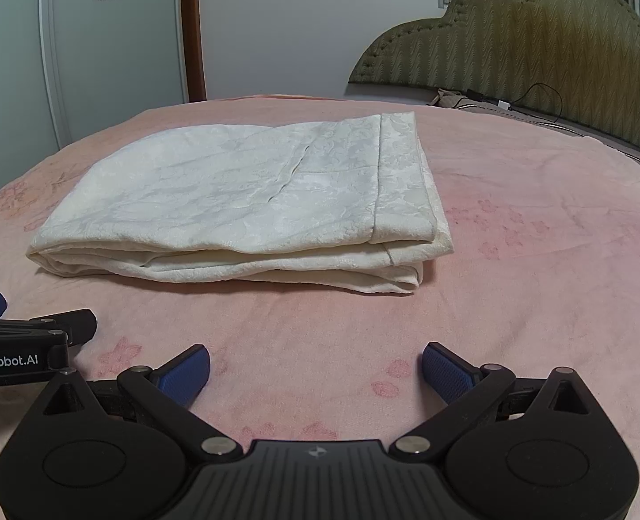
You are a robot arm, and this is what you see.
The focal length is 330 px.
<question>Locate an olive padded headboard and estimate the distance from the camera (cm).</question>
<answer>(519, 41), 102.4cm</answer>
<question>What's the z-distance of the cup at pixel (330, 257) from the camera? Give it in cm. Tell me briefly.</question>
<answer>I can't tell, because I don't see any cup.</answer>
